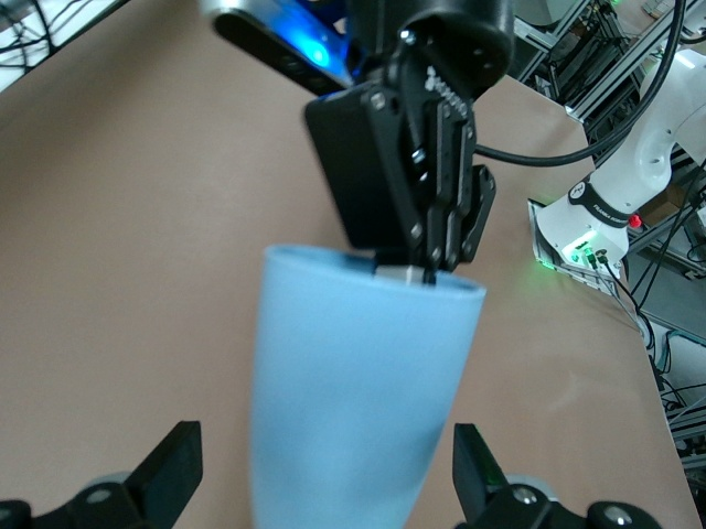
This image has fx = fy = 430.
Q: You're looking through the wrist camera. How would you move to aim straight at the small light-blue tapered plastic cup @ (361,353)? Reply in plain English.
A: The end effector points straight at the small light-blue tapered plastic cup @ (361,353) after shifting 1.2 centimeters to the right and 3.3 centimeters up.
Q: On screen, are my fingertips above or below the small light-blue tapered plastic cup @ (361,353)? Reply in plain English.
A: In the picture, the fingertips are below the small light-blue tapered plastic cup @ (361,353).
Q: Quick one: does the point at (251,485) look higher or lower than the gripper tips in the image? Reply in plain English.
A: In the image, the point at (251,485) appears lower than the gripper tips.
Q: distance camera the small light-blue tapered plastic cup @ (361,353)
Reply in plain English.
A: The distance between the camera and the small light-blue tapered plastic cup @ (361,353) comes out to 15.2 centimeters.
